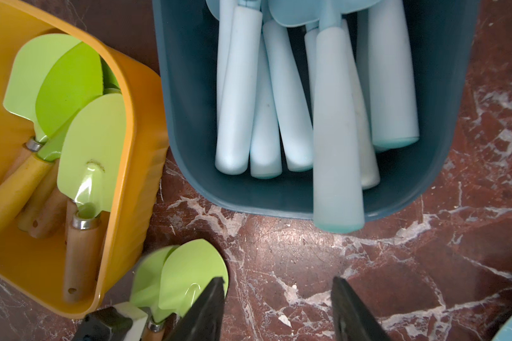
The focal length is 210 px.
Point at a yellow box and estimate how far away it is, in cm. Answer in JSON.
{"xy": [147, 157], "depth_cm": 17.9}
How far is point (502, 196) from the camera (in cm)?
16.8
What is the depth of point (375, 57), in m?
0.128
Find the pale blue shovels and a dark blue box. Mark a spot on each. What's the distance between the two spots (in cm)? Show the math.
Pale blue shovels: at (288, 105), depth: about 15.5 cm
Dark blue box: at (183, 105), depth: about 15.1 cm
Offset across the image: about 7.5 cm
Depth offset = 15.5 - 15.1 = 0.4 cm
Total distance = sqrt(offset across the image^2 + depth offset^2) = sqrt(7.5^2 + 0.4^2) = 7.5 cm
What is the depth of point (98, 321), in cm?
18.2
